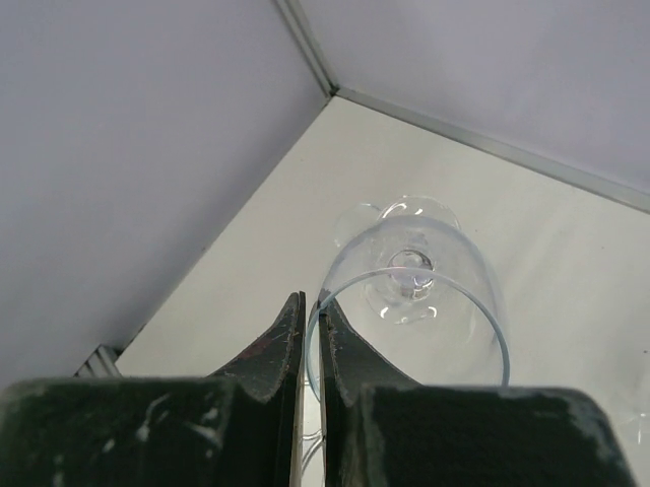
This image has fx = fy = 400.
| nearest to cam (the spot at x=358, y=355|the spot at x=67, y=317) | the spot at x=358, y=355 |
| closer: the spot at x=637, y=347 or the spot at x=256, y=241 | the spot at x=637, y=347 |
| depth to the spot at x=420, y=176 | 670 mm |
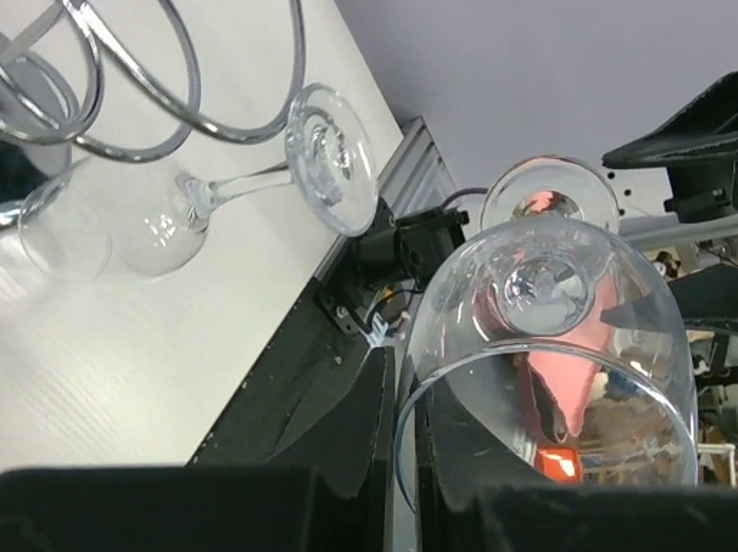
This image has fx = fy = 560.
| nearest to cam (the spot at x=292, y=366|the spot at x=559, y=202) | the spot at x=559, y=202 |
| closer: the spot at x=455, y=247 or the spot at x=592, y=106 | the spot at x=455, y=247 |
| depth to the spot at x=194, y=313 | 468 mm |
